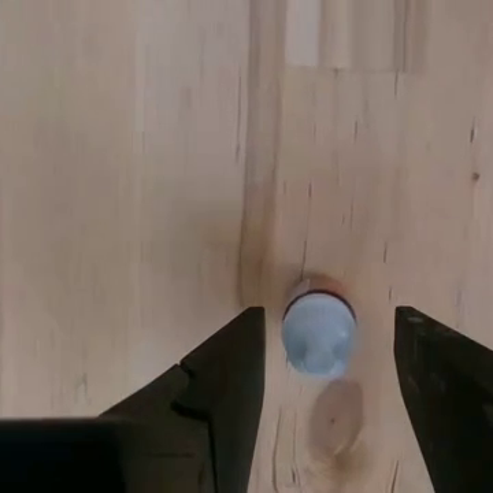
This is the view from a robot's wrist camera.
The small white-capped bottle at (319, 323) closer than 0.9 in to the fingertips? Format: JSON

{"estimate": true}

